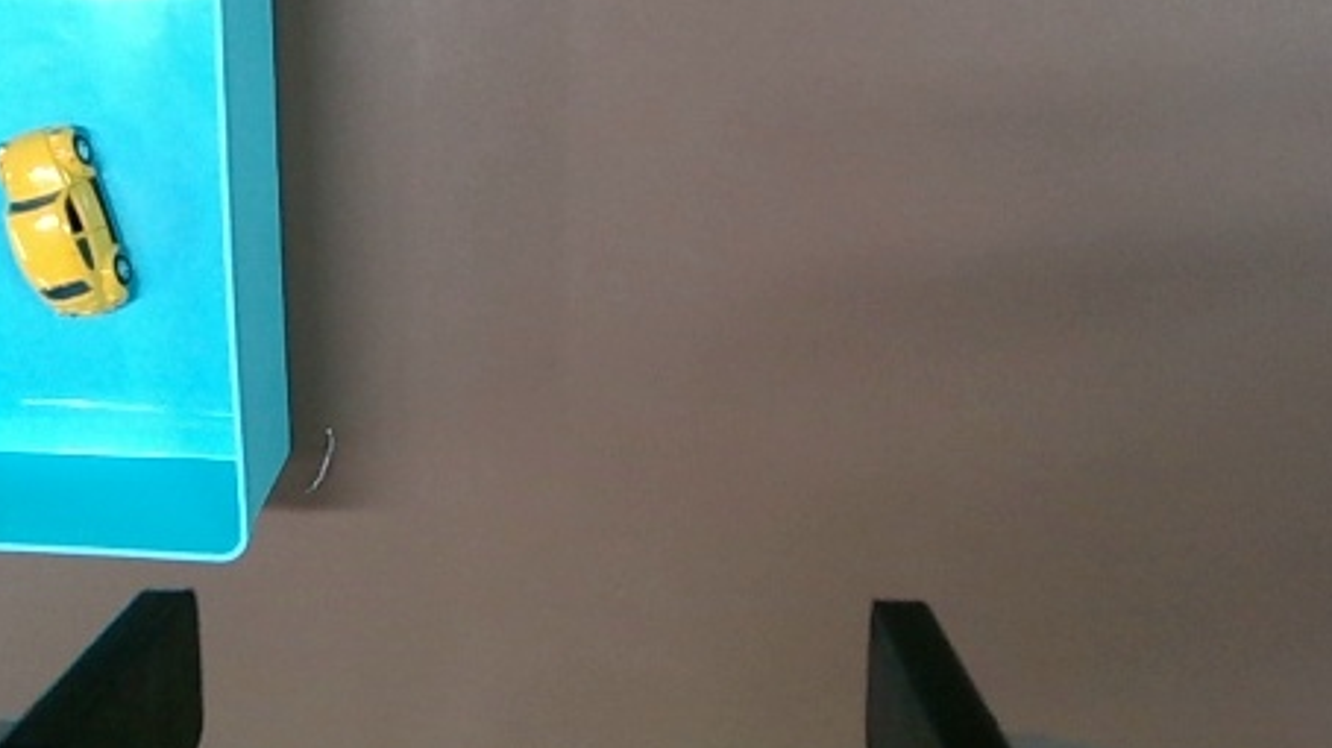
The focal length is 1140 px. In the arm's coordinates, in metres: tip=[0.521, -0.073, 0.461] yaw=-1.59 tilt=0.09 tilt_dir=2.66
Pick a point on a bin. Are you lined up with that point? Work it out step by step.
Bin: pixel (244, 224)
Going straight down, the gripper lands at: (622, 207)
Offset right in the image ≈ -0.182 m
Offset up in the image ≈ 0.007 m
Image right, in the arm's axes = (cos(yaw), sin(yaw)) = (cos(-1.59), sin(-1.59)) = (-0.019, -1.000)
Image up, in the arm's axes = (-sin(yaw), cos(yaw)) = (1.000, -0.019)
Move = offset right × image right + offset up × image up = -0.182 × (-0.019, -1.000) + 0.007 × (1.000, -0.019) = (0.010, 0.182) m
Goal = tip + move = (0.521, -0.073) + (0.010, 0.182) = (0.531, 0.109) m
Distance to move = √(0.010² + 0.182²) = 0.182 m
Lined up (within 0.02 m)? 0.182 ≥ 0.02, so no
